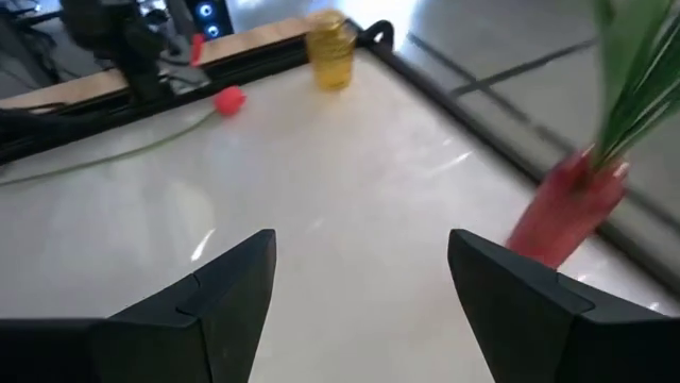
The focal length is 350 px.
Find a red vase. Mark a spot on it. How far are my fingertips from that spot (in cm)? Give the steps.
Where the fingertips would meet: at (372, 246), depth: about 10.9 cm
Red vase: at (577, 198), depth: about 23.6 cm
Forward = object depth - fingertip depth = 23.6 - 10.9 = 12.7 cm
Right of the fingertips: about 15.4 cm
Down from the fingertips: about -1.1 cm
Straight-line distance = sqrt(forward^2 + right^2 + down^2) = sqrt(12.7^2 + 15.4^2 + (-1.1)^2) = 20.0 cm
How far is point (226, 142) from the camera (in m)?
0.49
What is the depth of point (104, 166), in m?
0.47
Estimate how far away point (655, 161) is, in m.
1.54
